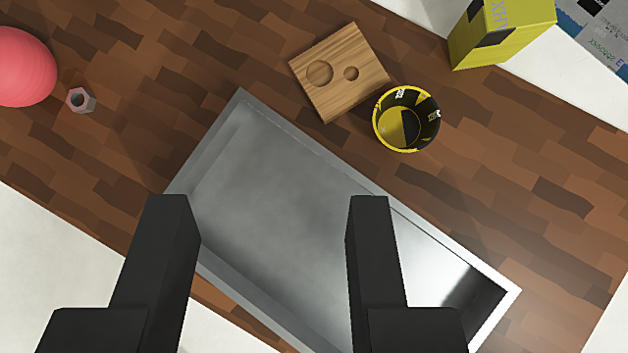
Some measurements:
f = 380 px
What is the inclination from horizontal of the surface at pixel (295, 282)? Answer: 0 deg
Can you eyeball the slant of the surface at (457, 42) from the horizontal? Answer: 90 deg
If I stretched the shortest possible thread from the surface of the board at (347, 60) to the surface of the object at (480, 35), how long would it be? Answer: 0.052 metres
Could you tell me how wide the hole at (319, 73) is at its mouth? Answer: 0.022 metres
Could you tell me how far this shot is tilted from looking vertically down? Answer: 5 deg
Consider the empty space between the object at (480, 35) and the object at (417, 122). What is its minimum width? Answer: 0.039 metres
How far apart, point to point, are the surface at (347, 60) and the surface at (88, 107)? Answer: 0.223 metres
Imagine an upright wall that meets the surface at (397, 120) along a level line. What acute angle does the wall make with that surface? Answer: 90 deg
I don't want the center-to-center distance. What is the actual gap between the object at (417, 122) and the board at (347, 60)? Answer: 0.012 metres
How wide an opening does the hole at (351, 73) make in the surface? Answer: 0.012 metres
